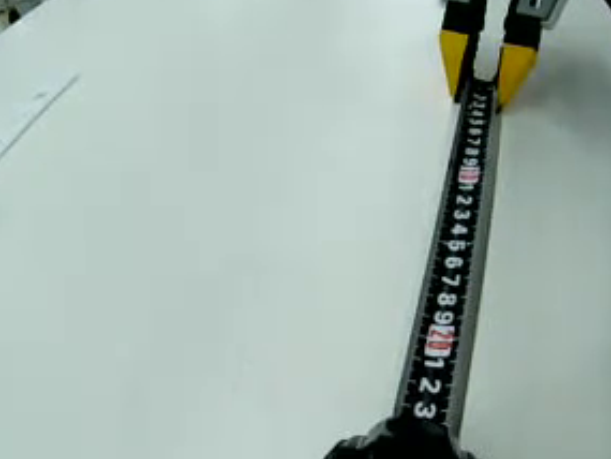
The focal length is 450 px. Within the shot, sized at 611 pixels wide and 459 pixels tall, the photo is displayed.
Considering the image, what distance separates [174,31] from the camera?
48.4 cm

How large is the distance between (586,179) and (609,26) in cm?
31.1

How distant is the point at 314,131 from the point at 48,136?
26.2 centimetres

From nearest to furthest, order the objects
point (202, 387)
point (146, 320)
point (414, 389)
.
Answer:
1. point (414, 389)
2. point (202, 387)
3. point (146, 320)

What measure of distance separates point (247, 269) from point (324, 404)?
0.264ft

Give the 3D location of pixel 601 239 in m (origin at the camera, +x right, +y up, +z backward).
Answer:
(0.152, 0.000, -0.203)

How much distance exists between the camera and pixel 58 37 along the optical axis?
0.62 m

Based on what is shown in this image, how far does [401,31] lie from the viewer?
1.285 ft

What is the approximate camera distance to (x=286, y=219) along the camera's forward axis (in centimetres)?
24.2

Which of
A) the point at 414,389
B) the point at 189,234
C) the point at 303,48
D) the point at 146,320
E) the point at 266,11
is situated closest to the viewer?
the point at 414,389

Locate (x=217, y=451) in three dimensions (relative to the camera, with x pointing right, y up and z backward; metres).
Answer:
(-0.038, -0.085, -0.165)

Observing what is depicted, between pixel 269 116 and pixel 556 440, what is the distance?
26.4 cm

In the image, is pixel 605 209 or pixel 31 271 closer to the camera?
pixel 605 209

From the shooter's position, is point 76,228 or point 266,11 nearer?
point 76,228

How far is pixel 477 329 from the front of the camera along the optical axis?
0.18 metres

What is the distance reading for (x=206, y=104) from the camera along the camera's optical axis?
1.127 feet

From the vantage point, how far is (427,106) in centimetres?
29.8

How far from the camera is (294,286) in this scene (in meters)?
0.21

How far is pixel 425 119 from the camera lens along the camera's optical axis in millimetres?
287

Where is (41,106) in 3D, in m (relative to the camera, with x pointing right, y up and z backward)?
(-0.293, 0.143, -0.431)

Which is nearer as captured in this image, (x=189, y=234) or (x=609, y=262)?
(x=609, y=262)

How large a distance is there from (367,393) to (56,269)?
20.1cm

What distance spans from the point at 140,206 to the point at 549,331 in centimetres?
23.8
